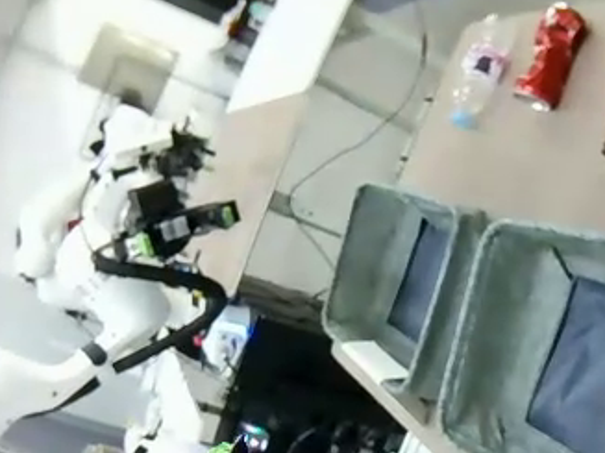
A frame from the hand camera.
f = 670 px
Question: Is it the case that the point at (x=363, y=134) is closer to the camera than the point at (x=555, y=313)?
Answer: No

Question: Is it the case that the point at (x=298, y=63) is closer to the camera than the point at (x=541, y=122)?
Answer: No

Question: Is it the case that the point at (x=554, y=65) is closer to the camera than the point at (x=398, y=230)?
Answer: Yes

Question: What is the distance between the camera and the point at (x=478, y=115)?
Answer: 941mm.

